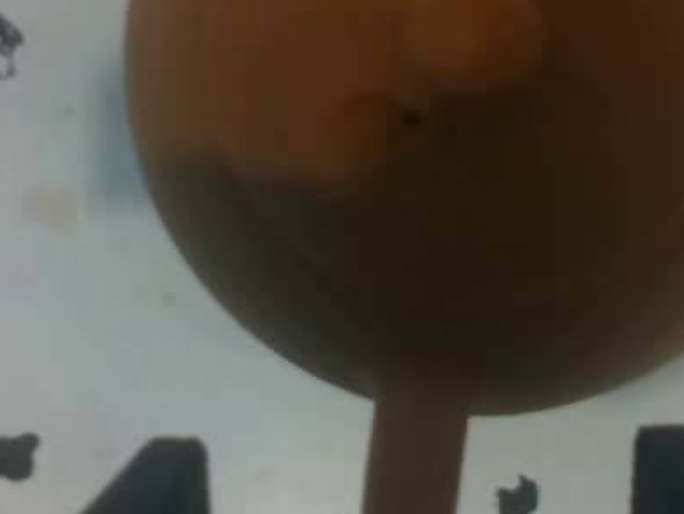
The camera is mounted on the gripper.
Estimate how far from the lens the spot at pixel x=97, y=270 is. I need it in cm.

around 18.4 centimetres

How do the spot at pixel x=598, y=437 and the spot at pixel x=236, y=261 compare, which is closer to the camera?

the spot at pixel x=236, y=261

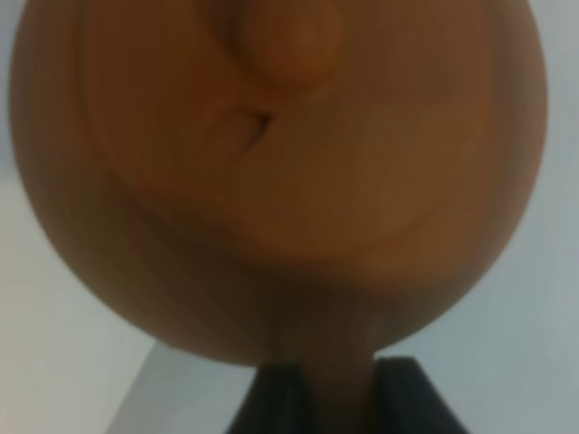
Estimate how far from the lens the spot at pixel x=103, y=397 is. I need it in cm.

around 41.2 centimetres

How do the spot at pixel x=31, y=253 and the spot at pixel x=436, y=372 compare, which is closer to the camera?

the spot at pixel x=31, y=253

